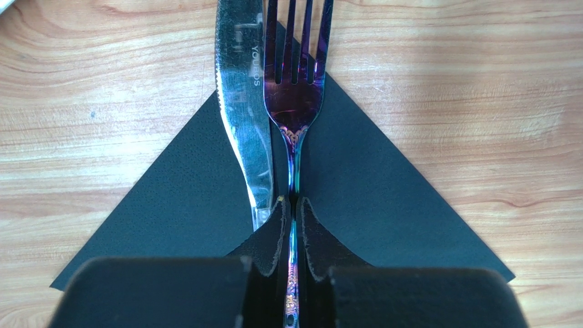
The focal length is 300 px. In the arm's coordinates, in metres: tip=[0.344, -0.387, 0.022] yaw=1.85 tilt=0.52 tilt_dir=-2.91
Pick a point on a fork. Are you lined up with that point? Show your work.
Fork: at (294, 97)
Spot straight below the gripper: (293, 197)
Gap right in the image ≈ 0.000 m
Gap up in the image ≈ 0.053 m
Image right, in the arm's axes = (cos(yaw), sin(yaw)) = (cos(1.85), sin(1.85)) = (-0.276, 0.961)
Image up, in the arm's axes = (-sin(yaw), cos(yaw)) = (-0.961, -0.276)
Move = gap right × image right + gap up × image up = 0.000 × (-0.276, 0.961) + 0.053 × (-0.961, -0.276) = (-0.051, -0.015) m
New position = tip + move = (0.344, -0.387) + (-0.051, -0.015) = (0.293, -0.402) m
Length of the move = √((-0.051)² + (-0.015)²) = 0.053 m
Lined up (within 0.02 m)? 0.053 ≥ 0.02, so no
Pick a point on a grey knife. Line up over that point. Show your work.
Grey knife: at (233, 94)
Spot straight below the gripper: (293, 197)
Gap right in the image ≈ -0.027 m
Gap up in the image ≈ 0.055 m
Image right, in the arm's axes = (cos(yaw), sin(yaw)) = (cos(1.85), sin(1.85)) = (-0.276, 0.961)
Image up, in the arm's axes = (-sin(yaw), cos(yaw)) = (-0.961, -0.276)
Move = gap right × image right + gap up × image up = -0.027 × (-0.276, 0.961) + 0.055 × (-0.961, -0.276) = (-0.045, -0.041) m
New position = tip + move = (0.344, -0.387) + (-0.045, -0.041) = (0.299, -0.428) m
Length of the move = √((-0.045)² + (-0.041)²) = 0.061 m
Lined up already (within 0.02 m)? 0.061 ≥ 0.02, so no
